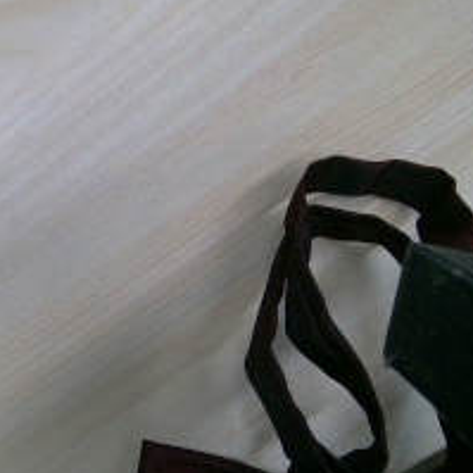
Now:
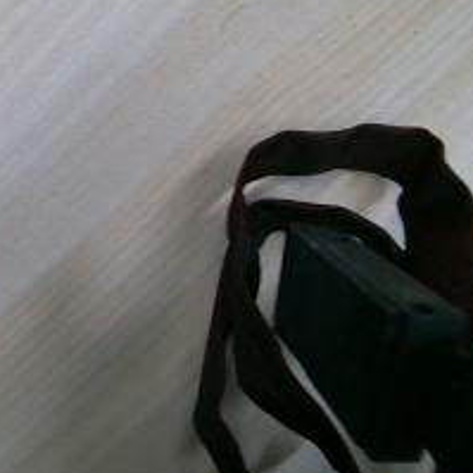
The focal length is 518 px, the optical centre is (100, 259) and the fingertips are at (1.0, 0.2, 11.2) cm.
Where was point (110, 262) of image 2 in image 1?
[185, 243]
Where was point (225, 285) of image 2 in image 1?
[278, 266]
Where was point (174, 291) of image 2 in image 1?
[234, 271]
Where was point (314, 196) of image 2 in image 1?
[353, 212]
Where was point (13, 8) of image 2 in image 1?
[134, 43]
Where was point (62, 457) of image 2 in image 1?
[127, 393]
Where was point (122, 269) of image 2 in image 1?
[194, 250]
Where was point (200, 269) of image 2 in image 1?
[257, 257]
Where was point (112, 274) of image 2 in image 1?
[186, 252]
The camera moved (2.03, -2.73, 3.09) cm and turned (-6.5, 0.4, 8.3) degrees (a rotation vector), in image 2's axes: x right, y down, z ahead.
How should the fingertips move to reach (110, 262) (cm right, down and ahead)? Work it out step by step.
Same point in image 1: (185, 243)
Lens distortion: small
With the camera's turn undone = (185, 243) rotated by (6.5, -0.4, -8.3) degrees = (175, 172)
Shift in y = 172 - 262 = -90 px
Pixels from centre = 172 - 259 = -87 px
Depth = (focal length · move down - pixels from centre · move ahead) / shift = (518 · (-2.73) - (-87) · 3.09) / (-90) = (-1414.14 - (-268.83)) / (-90) = -1145.31 / (-90) = 12.7 cm
Right of the camera = (x - centre x) · depth / focal length = (110 - 100) · 12.7 / 518 = 0.2 cm
Down from the camera = (y - centre y) · depth / focal length = (262 - 259) · 12.7 / 518 = 0.1 cm
Offset = (right, down, depth) - fingertips = (0.2, 0.1, 12.7) - (1.0, 0.2, 11.2) = (-0.8, -0.1, 1.5) cm
Between the fingers? no
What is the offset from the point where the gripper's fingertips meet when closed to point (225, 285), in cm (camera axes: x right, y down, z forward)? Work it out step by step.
Same point in image 1: (278, 266)
Lens distortion: small
With the camera's turn undone = (278, 266) rotated by (6.5, -0.4, -8.3) degrees = (270, 182)
Shift in y = 182 - 285 = -103 px
Pixels from centre = 182 - 259 = -77 px
Depth = (focal length · move down - pixels from centre · move ahead) / shift = (518 · (-2.73) - (-77) · 3.09) / (-103) = (-1414.14 - (-237.93)) / (-103) = -1176.21 / (-103) = 11.4 cm
Right of the camera = (x - centre x) · depth / focal length = (225 - 100) · 11.4 / 518 = 2.8 cm
Down from the camera = (y - centre y) · depth / focal length = (285 - 259) · 11.4 / 518 = 0.6 cm
Offset = (right, down, depth) - fingertips = (2.8, 0.6, 11.4) - (1.0, 0.2, 11.2) = (1.8, 0.4, 0.2) cm
Between the fingers? yes
